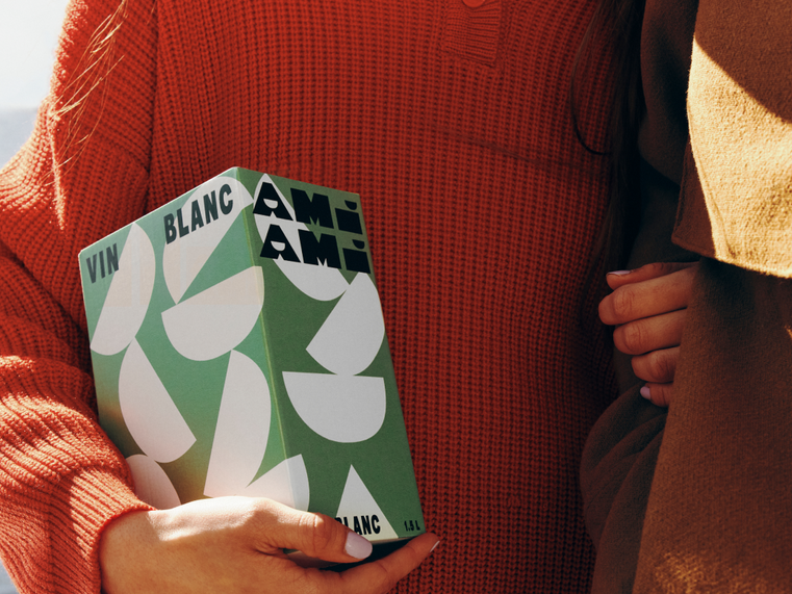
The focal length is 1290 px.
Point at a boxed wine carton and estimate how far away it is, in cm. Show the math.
Pixel: (252, 355)
Endpoints: (152, 211), (380, 539)
Size in the image = √((380 − 152)² + (539 − 211)²) = 399 px
True size ≈ 21.0 cm
Depth = focal length × true size ÷ size in the image = 1290 × 21.0 ÷ 399 = 67.9 cm
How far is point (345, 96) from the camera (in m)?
0.792
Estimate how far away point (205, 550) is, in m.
0.652
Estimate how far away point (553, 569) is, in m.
0.795
